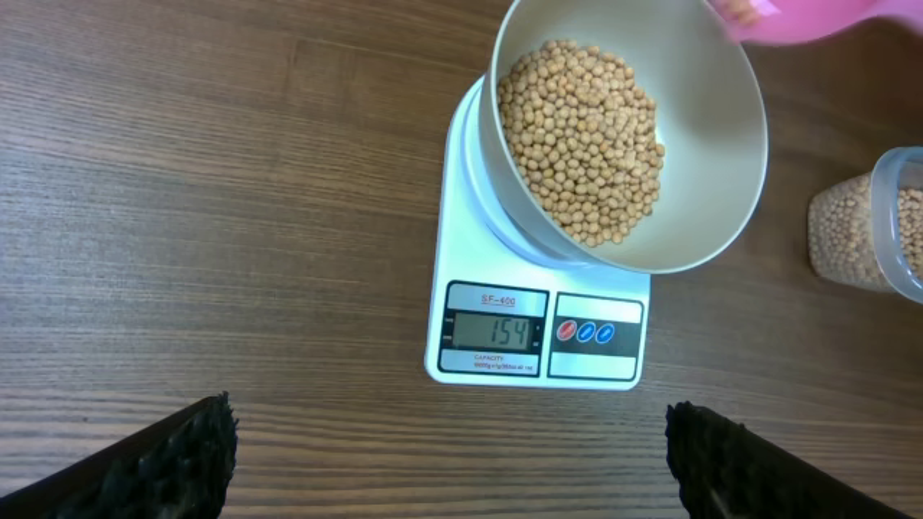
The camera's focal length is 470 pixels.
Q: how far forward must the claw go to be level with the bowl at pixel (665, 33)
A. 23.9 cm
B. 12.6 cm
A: A
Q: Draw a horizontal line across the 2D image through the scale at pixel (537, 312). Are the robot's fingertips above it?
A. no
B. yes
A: A
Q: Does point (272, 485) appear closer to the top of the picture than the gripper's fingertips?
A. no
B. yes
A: A
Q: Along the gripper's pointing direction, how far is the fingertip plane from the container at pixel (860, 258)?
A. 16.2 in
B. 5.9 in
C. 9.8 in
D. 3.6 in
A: C
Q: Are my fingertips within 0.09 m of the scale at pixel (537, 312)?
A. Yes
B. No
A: B
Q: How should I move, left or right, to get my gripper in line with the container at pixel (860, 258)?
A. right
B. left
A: A
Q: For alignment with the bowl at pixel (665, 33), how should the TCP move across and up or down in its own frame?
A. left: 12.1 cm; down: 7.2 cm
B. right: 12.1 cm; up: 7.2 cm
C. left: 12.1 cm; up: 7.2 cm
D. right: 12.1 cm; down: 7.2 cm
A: B
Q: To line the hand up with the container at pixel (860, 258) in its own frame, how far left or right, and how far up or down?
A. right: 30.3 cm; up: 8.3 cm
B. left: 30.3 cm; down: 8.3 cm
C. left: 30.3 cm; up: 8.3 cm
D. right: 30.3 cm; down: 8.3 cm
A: D
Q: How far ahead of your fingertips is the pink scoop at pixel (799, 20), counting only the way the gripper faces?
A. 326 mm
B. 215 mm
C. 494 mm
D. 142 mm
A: D
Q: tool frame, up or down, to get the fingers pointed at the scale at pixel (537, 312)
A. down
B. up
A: A
